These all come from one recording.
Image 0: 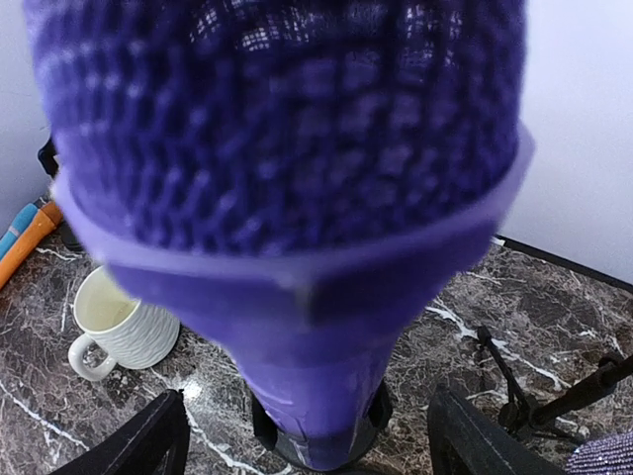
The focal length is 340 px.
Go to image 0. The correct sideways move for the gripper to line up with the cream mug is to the left.
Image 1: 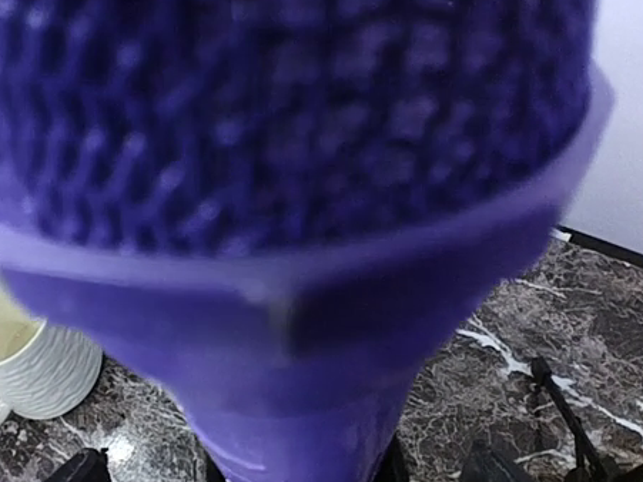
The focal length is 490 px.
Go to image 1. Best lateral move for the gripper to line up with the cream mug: left.
